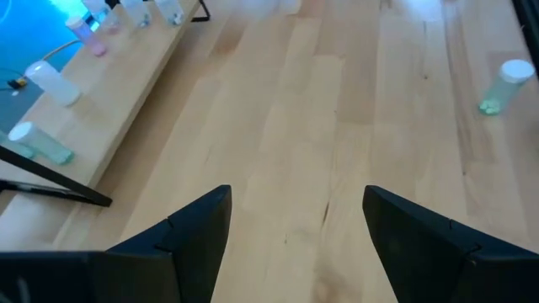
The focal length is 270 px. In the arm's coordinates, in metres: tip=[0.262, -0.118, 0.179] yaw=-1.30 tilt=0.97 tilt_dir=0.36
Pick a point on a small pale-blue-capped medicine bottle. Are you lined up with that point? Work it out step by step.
Small pale-blue-capped medicine bottle: at (517, 71)
Spot straight below the gripper: (309, 286)
Error right in the picture ≈ 0.226 m
Error up in the picture ≈ 0.179 m
Picture right, in the arm's axes = (cos(yaw), sin(yaw)) = (cos(-1.30), sin(-1.30)) = (0.267, -0.964)
Picture up, in the arm's axes = (-sin(yaw), cos(yaw)) = (0.964, 0.267)
Move = error right · picture right + error up · picture up = 0.226 · (0.267, -0.964) + 0.179 · (0.964, 0.267) = (0.233, -0.170) m
Goal = tip + move = (0.262, -0.118) + (0.233, -0.170) = (0.495, -0.288) m
Distance to move = √(0.233² + (-0.170)²) = 0.288 m
Lined up (within 0.02 m)? 0.288 ≥ 0.02, so no
